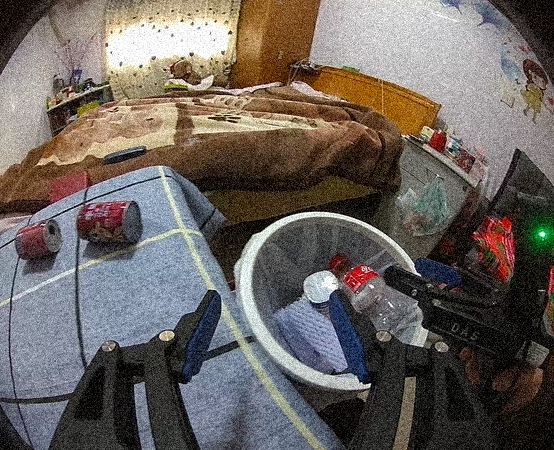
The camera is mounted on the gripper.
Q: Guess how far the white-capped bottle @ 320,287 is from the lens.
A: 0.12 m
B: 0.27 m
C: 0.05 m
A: B
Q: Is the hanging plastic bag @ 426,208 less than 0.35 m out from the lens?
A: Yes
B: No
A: B
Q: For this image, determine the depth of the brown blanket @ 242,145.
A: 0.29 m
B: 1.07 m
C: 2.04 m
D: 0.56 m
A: D
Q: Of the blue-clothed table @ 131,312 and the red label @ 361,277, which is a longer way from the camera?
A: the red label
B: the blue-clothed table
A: A
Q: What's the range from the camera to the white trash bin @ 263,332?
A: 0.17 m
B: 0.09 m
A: A
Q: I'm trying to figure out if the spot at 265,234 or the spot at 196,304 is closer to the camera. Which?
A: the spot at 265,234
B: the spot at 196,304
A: B
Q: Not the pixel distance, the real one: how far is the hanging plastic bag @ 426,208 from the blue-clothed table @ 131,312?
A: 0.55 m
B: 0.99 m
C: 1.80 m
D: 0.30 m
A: B
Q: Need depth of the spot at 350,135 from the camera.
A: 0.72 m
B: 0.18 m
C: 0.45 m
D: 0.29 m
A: A
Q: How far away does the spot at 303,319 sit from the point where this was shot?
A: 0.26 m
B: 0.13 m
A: A
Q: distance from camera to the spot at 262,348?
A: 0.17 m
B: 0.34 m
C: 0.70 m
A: A
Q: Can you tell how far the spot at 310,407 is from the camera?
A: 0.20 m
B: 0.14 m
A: B
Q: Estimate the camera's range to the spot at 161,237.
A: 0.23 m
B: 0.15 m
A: A
